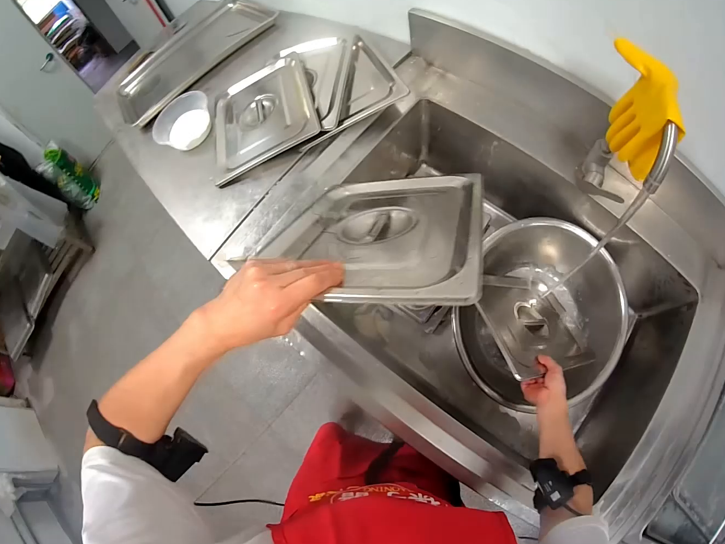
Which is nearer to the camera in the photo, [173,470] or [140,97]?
[173,470]

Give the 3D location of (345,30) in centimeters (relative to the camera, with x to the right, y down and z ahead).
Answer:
(-4.0, -62.2, 70.5)

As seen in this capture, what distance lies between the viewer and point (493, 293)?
78.0 centimetres

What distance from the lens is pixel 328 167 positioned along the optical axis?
0.668m

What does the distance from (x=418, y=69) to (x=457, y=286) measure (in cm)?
68.7

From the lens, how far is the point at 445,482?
1.600 ft

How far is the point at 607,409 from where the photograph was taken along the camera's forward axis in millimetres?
629

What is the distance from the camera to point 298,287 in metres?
0.277

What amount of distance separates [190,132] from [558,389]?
37.95 inches

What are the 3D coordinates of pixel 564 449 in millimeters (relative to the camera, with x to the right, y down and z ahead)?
(290, 263, 370)

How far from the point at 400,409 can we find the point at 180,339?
369 millimetres

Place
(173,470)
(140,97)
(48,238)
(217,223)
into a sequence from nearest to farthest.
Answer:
(173,470) → (217,223) → (140,97) → (48,238)

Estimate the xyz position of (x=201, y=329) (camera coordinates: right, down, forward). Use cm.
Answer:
(-14.5, 5.5, 27.8)

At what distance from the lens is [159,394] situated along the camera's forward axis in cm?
25.2

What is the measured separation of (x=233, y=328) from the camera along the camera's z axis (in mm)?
273

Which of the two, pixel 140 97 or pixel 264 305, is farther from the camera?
pixel 140 97

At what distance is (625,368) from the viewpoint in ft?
2.136

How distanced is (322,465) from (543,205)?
758mm

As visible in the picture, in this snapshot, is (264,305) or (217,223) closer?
(264,305)

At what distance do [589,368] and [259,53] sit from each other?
1269 millimetres

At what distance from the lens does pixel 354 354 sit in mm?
554

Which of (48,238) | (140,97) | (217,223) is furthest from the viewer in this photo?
(48,238)

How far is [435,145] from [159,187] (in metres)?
0.745
